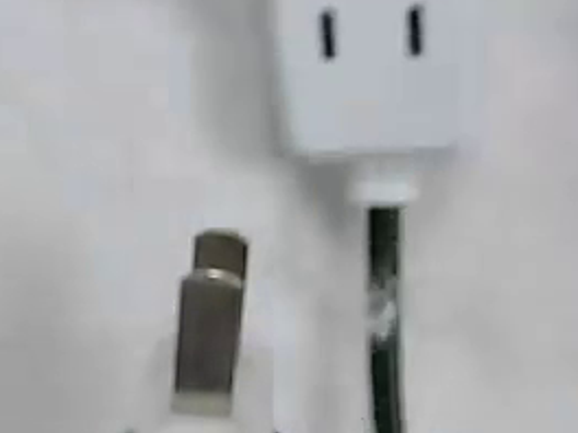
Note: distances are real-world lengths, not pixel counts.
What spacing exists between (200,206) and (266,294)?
0.062ft

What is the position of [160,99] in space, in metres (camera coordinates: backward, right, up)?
(-0.160, -0.021, 0.019)

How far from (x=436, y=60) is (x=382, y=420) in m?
0.058

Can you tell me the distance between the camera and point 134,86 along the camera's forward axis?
160 mm

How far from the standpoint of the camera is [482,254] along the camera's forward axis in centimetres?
16.6

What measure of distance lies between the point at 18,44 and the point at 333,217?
2.29 inches

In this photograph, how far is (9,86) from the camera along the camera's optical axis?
0.160 meters

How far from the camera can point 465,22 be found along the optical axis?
0.484 feet

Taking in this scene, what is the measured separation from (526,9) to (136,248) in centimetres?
7.2

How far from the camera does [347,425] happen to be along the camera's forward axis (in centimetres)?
17.5

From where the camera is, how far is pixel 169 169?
163 millimetres

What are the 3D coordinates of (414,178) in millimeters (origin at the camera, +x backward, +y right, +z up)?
(-160, 20, 6)

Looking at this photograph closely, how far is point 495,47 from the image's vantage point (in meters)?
0.157

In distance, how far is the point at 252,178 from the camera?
0.535 feet

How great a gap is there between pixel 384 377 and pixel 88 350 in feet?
0.171

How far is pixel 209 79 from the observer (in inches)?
6.26

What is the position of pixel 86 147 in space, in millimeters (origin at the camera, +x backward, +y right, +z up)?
(-163, -33, 11)

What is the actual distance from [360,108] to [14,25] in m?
0.057
